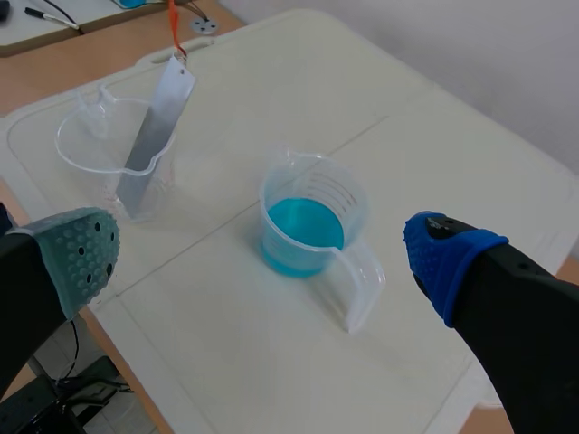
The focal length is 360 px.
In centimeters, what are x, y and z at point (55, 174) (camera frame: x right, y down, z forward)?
(-25.1, -4.2, 36.5)

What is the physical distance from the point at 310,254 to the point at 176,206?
160 millimetres

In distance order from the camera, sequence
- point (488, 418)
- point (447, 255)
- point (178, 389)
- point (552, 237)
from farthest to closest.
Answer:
point (552, 237)
point (488, 418)
point (178, 389)
point (447, 255)

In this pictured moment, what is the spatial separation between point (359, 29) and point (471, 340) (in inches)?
30.21

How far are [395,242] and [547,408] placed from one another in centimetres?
32.0

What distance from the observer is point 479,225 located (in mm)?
409

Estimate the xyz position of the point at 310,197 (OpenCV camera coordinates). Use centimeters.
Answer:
(1.5, -1.7, 33.9)

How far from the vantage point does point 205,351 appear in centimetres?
29.5

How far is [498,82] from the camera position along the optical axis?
0.60 m

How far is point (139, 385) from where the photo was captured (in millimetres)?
278

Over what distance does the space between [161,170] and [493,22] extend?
0.56 m

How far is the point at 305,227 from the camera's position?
0.35 metres

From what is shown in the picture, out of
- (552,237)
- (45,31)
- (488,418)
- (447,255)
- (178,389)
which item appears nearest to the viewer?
(447,255)

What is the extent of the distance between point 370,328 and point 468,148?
294mm

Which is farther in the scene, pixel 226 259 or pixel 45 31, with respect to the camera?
pixel 45 31

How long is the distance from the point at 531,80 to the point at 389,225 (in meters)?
0.40

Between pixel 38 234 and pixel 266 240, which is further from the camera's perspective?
pixel 266 240

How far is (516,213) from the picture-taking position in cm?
42.6

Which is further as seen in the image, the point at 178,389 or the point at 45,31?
the point at 45,31

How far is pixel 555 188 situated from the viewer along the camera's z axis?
1.508 ft

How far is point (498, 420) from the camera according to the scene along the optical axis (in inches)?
12.30

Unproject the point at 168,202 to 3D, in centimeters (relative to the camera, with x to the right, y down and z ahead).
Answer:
(-13.1, -1.3, 36.5)

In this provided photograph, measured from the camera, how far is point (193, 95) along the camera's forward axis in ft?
1.49
